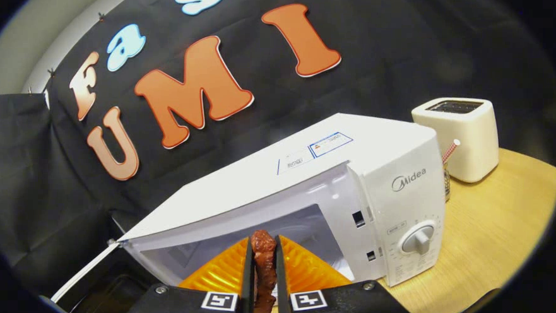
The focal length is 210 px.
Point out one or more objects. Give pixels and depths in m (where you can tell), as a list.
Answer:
- control dial (417,238): 0.140 m
- white microwave oven (361,170): 0.135 m
- white toaster (461,134)

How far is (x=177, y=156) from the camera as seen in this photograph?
59.3 centimetres

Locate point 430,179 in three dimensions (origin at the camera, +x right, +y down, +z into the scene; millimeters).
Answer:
(121, 22, 125)

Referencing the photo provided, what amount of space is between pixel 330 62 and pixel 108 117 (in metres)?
0.826

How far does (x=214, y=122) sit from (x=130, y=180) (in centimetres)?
44.8

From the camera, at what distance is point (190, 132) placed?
573 millimetres

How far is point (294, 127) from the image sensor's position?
22.44 inches

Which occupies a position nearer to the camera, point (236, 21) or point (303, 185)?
point (303, 185)

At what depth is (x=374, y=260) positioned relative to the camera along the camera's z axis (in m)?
0.191

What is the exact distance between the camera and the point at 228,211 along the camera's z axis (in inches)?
6.90

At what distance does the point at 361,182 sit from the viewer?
13.5 cm

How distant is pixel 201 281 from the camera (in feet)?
0.252

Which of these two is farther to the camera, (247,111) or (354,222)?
(247,111)

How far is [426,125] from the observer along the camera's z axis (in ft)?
1.175

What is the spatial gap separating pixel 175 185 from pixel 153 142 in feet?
0.603

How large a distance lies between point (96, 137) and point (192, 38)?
1.979 feet

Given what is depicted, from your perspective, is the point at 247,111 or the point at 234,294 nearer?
the point at 234,294

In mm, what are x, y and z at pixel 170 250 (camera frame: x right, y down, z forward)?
(-192, 201, 294)
